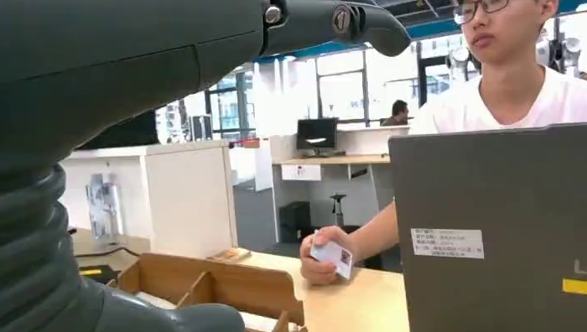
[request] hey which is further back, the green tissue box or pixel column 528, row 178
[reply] Not visible.
